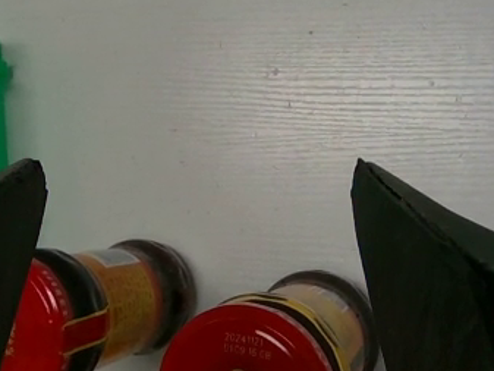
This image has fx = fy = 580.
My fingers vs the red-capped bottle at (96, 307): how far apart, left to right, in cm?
Left: 4.8 cm
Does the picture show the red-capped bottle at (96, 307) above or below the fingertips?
Below
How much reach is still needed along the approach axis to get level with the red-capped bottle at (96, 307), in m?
0.009 m
